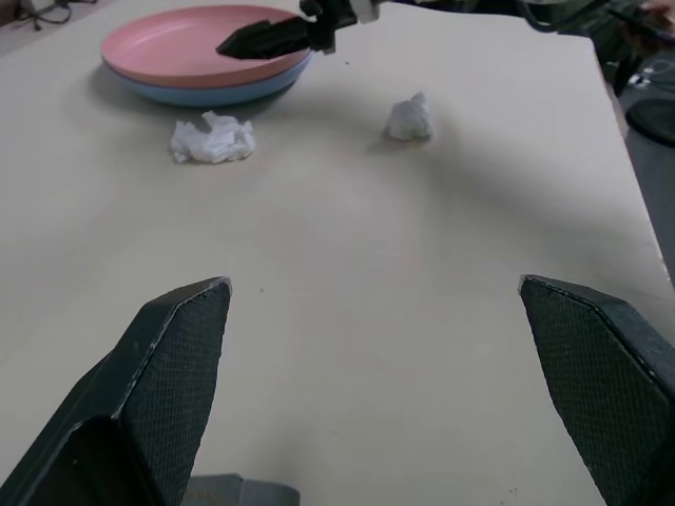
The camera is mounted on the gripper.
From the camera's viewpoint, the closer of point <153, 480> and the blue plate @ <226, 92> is point <153, 480>.
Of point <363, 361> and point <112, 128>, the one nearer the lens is point <363, 361>.
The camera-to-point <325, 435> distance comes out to 17.1 cm.
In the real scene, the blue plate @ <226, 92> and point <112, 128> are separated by 9.5 cm, point to point.
